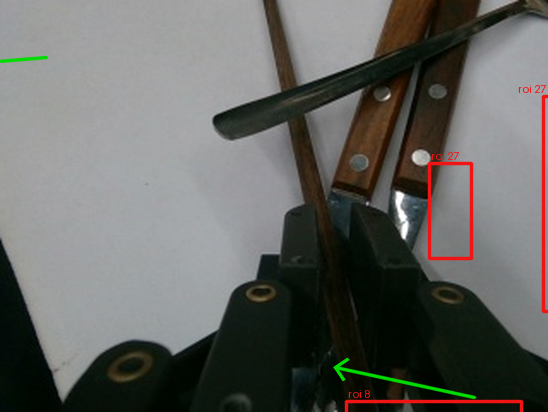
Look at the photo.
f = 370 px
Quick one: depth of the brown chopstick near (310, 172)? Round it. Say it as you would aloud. five inches
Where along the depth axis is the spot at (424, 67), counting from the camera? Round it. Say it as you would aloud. five inches
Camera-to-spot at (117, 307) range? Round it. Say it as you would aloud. five inches
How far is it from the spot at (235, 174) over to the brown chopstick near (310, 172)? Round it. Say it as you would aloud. one inch
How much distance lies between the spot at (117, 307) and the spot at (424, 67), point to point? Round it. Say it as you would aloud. five inches
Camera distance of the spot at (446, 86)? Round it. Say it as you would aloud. five inches
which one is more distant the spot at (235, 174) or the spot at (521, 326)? the spot at (235, 174)
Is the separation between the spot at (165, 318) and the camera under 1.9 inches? no
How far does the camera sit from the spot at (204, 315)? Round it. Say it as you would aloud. four inches
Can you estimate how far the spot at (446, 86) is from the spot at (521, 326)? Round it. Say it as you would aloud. three inches
